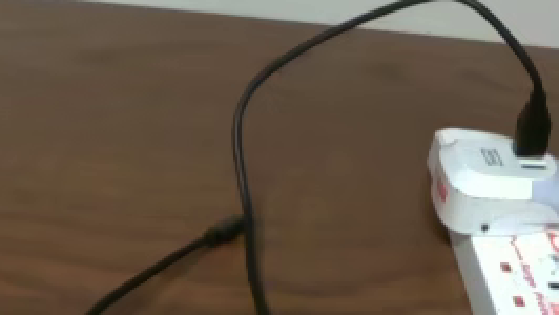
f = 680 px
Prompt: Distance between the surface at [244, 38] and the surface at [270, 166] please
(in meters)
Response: approximately 0.188 m

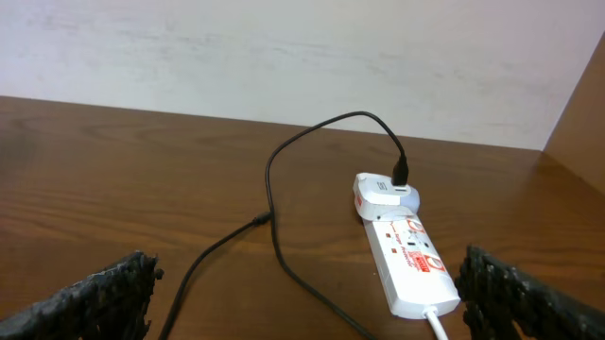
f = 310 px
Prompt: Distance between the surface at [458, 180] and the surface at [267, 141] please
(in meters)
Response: approximately 0.329 m

